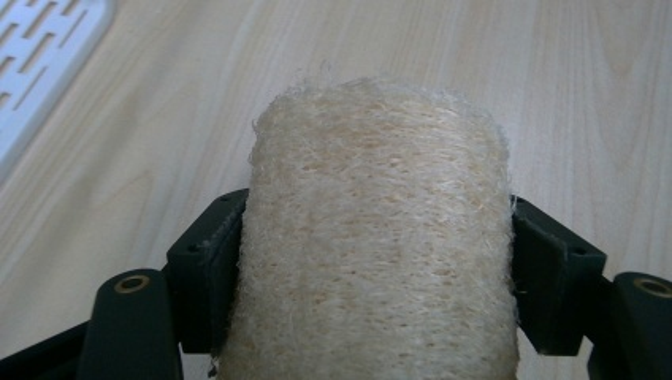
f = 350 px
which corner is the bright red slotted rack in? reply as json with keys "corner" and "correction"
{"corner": "top left", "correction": "the slotted rack is white, not red"}

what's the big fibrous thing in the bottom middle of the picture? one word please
loofah

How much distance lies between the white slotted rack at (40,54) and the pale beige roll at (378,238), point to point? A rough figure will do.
170 mm

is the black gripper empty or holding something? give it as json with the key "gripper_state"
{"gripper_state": "holding something"}

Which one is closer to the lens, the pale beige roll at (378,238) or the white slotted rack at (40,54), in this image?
The pale beige roll is closer to the camera.

